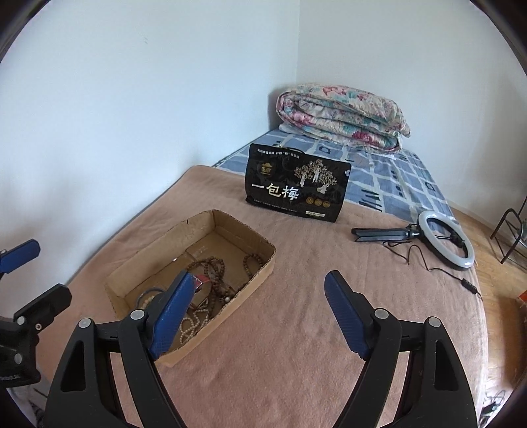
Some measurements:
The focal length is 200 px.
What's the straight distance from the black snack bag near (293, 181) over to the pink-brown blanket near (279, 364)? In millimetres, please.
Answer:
368 millimetres
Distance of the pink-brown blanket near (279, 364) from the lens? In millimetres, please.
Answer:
230 millimetres
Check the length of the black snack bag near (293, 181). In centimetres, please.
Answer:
23.3 centimetres
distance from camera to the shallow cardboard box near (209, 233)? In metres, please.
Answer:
0.415 metres
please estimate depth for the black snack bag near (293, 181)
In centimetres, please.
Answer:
45.2 centimetres
